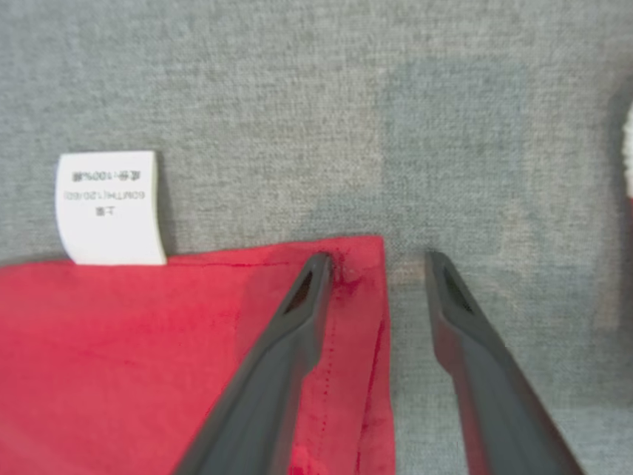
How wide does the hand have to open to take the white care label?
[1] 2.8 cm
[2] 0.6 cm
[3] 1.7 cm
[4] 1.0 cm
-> [1] 2.8 cm
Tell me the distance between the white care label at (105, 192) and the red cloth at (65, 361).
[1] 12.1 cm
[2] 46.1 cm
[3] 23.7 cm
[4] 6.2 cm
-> [4] 6.2 cm
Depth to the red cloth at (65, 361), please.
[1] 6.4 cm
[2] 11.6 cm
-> [2] 11.6 cm
